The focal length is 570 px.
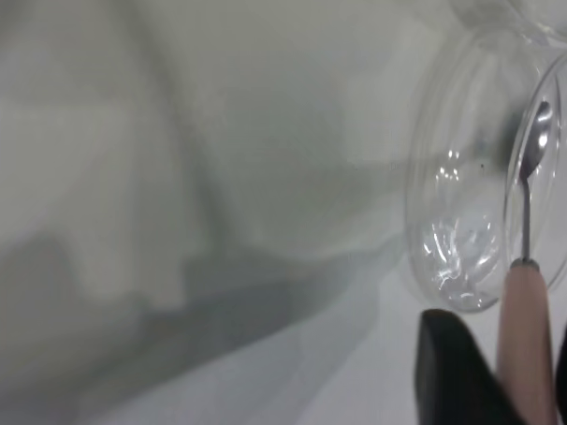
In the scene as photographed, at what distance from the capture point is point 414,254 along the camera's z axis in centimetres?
18.1

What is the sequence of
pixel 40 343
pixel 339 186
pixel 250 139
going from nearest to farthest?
pixel 40 343, pixel 250 139, pixel 339 186

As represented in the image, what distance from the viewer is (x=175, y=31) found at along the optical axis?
0.337 ft

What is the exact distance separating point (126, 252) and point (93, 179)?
0.015 m

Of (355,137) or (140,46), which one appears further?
(355,137)

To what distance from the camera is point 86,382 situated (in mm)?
105

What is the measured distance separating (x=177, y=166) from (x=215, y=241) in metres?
0.020

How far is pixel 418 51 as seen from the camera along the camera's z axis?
0.526ft

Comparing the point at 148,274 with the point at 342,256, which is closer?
the point at 148,274

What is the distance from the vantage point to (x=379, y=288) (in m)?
0.170

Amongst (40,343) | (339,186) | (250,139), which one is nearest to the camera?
(40,343)

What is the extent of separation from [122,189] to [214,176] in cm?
2.1

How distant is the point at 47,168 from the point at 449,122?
12.6 cm

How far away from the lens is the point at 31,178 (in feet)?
0.293

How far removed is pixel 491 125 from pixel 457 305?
65 millimetres

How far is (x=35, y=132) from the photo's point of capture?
91 millimetres

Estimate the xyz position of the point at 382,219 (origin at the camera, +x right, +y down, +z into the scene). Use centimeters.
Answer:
(2.8, 0.2, 16.4)

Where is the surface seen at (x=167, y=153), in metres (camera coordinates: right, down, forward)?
(-0.021, -0.011, 0.106)

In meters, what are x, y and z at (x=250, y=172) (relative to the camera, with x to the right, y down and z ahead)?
(-0.007, -0.009, 0.123)

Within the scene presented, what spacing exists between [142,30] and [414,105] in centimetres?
9.0

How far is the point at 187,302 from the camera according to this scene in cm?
11.8

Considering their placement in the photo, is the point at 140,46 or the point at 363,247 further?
the point at 363,247

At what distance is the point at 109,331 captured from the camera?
107 mm
